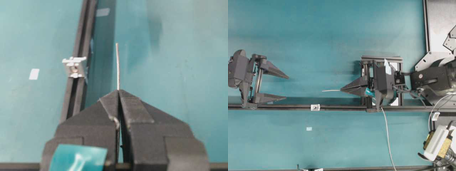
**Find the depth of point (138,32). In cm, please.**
about 34.5 centimetres

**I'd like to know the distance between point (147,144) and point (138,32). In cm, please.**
about 29.0 centimetres

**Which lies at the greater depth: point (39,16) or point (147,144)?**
point (39,16)

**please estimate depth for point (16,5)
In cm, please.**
about 39.3 centimetres

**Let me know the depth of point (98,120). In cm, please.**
about 8.9 centimetres

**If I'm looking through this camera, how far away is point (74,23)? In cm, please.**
about 36.1 centimetres

